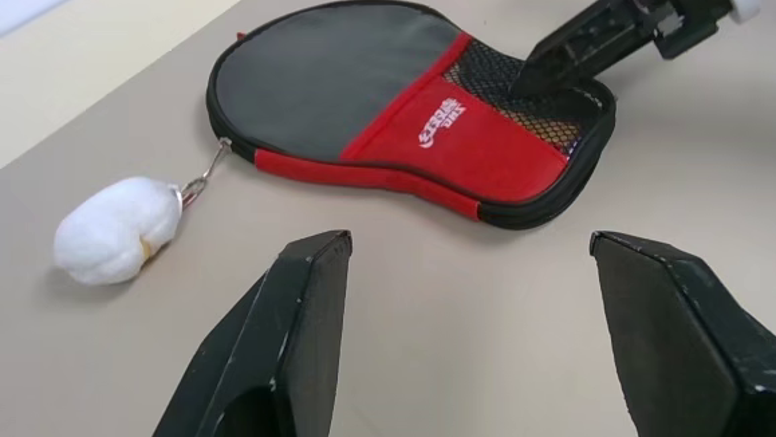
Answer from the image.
The span of the white pompom at (123, 224) along its longest direction is 6 cm.
The true width of the white pompom at (123, 224) is 4 cm.
As far as I can tell, the white pompom at (123, 224) is 23 cm from the camera.
